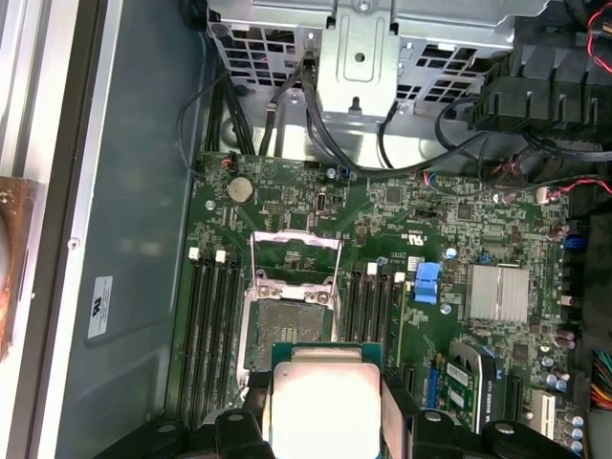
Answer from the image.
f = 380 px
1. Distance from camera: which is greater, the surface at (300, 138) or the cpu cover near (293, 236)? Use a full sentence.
When the surface at (300, 138) and the cpu cover near (293, 236) are compared by camera distance, the farther is the surface at (300, 138).
